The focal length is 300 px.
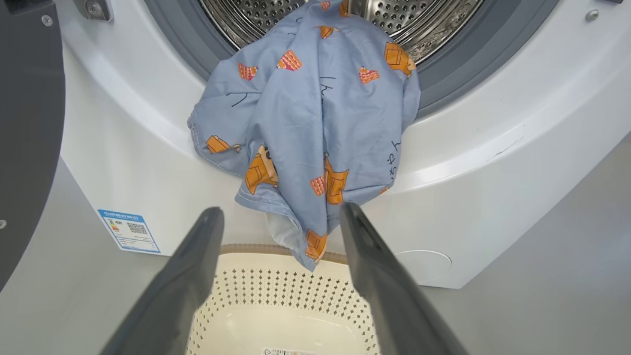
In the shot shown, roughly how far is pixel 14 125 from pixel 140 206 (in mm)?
211

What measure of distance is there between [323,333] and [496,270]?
342 millimetres

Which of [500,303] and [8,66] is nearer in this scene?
[8,66]

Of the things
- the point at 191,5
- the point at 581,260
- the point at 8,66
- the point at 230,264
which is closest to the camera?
the point at 8,66

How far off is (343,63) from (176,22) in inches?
5.83

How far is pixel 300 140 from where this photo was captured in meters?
0.265

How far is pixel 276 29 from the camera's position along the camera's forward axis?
0.915 ft

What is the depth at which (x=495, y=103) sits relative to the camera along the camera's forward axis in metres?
0.274

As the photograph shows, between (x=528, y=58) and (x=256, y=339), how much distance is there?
46.2 centimetres

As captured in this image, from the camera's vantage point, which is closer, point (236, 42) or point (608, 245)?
point (236, 42)

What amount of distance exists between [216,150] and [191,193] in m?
0.111

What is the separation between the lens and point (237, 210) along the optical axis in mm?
366

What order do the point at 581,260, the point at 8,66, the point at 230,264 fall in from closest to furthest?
1. the point at 8,66
2. the point at 230,264
3. the point at 581,260

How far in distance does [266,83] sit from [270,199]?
0.113 meters

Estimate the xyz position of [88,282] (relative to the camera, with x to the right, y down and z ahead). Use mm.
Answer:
(-367, 173, 446)

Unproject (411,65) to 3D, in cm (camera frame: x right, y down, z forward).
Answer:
(9.4, -11.0, 28.9)

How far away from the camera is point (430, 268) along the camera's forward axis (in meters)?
0.470

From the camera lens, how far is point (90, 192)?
1.138ft

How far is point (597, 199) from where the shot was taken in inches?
29.25

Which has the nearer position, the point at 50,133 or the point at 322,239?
the point at 50,133

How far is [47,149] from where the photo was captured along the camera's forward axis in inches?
7.95

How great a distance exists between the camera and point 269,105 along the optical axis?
25.0 centimetres

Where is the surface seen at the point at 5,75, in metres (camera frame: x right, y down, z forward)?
(-0.190, -0.062, 0.154)
